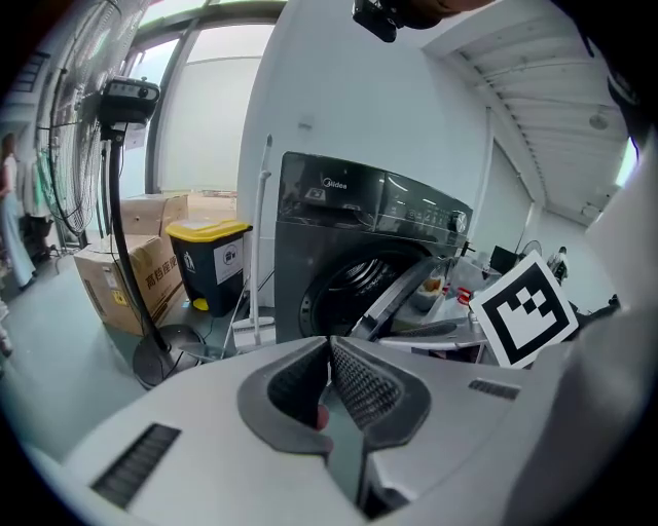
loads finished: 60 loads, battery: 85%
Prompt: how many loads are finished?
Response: 60 loads

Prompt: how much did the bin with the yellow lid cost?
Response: can't tell from the photo

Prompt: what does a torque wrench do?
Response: it tightens a bolt or nut to a specific set torque.

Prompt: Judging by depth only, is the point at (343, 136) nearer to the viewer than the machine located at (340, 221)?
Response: No.

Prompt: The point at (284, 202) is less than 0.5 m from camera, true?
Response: Yes.

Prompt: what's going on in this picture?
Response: a gripper is in front of a dark front-loading washing machine with its door open, with a standing fan, cardboard boxes and a yellow-lidded bin off to the left.

